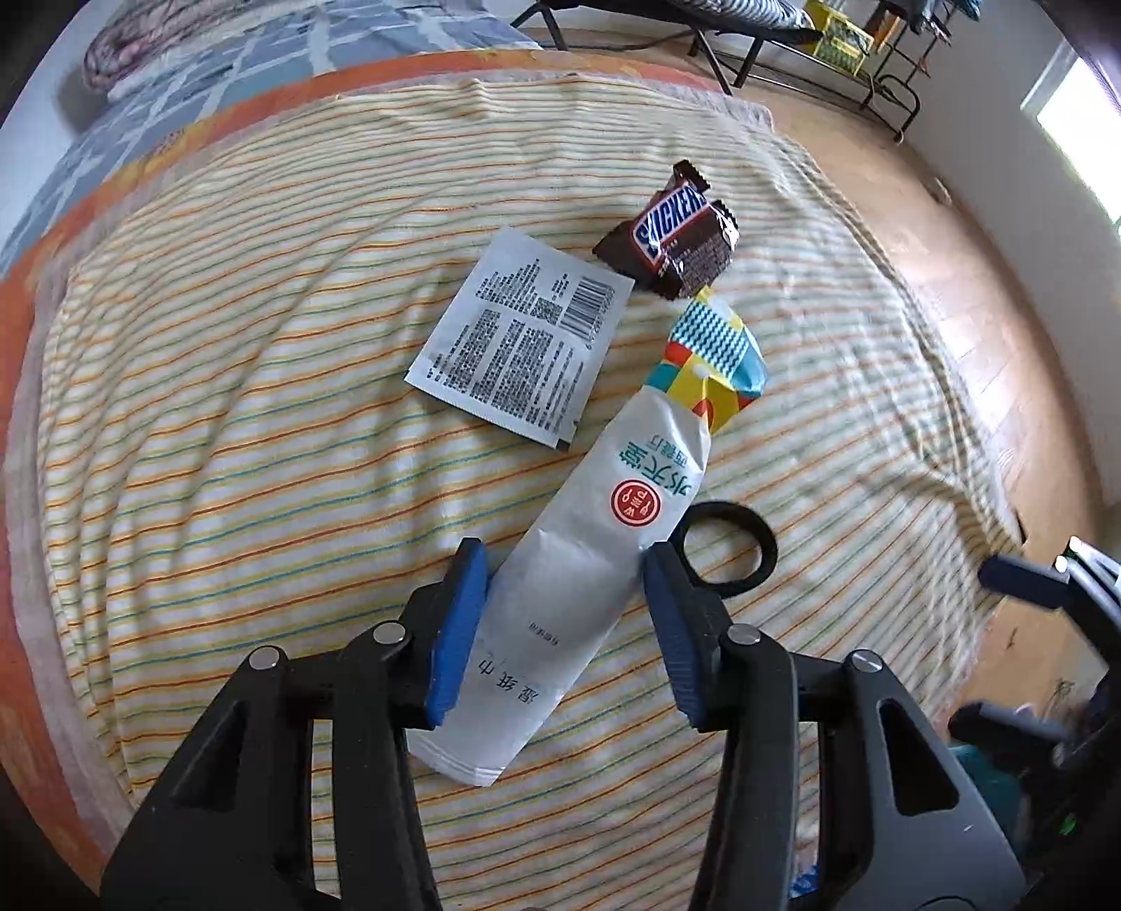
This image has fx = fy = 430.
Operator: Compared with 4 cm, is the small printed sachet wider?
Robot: Yes.
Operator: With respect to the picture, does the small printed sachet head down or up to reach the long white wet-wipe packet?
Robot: Down.
